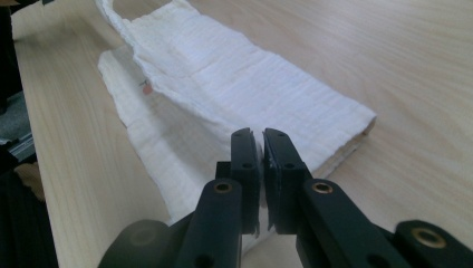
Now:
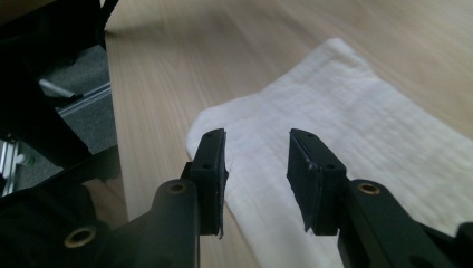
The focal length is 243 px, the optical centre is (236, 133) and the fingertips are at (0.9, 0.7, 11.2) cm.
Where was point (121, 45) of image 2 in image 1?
[30, 50]
